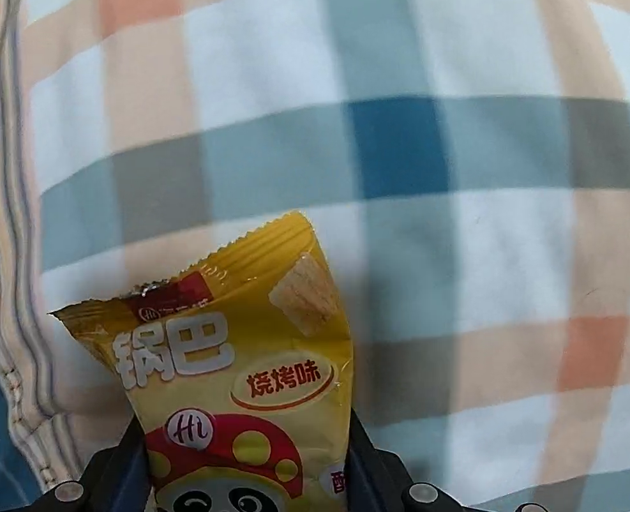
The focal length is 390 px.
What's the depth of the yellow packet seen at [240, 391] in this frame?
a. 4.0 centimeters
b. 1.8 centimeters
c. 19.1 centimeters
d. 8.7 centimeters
d.
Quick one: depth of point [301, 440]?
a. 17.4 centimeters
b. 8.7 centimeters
b.
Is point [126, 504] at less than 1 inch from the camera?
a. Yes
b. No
b.
